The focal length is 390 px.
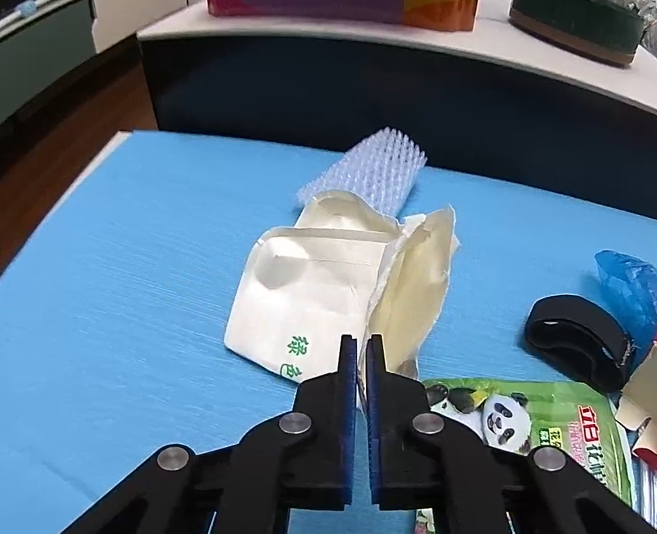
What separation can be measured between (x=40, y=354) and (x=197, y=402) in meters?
0.113

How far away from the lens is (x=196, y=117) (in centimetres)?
33.6

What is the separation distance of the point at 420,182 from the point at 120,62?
1.655 metres

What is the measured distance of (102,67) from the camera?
127.4cm

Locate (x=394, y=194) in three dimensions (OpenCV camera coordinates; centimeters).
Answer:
(4.1, -4.5, 24.1)

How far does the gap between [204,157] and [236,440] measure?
0.753ft

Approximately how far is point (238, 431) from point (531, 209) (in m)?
0.250

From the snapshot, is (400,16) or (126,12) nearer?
(400,16)

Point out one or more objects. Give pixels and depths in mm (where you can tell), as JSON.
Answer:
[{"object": "clear spiky brush", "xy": [362, 171]}, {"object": "blue table", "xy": [76, 280], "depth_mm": 223}, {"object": "low white table", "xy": [362, 75], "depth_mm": 267}, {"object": "cream paper wrapper", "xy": [413, 286], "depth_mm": 133}, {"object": "white carton", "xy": [298, 299]}, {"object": "black band", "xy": [578, 337]}]

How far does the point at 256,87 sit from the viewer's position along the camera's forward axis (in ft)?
0.980

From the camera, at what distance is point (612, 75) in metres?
0.235

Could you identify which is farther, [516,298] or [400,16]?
[400,16]

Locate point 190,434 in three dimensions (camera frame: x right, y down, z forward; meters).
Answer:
(-0.068, 0.081, 0.169)

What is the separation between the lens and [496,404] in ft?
0.540

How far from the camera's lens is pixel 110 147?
0.312m

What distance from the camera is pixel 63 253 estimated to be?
9.26 inches

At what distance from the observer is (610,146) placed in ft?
0.783
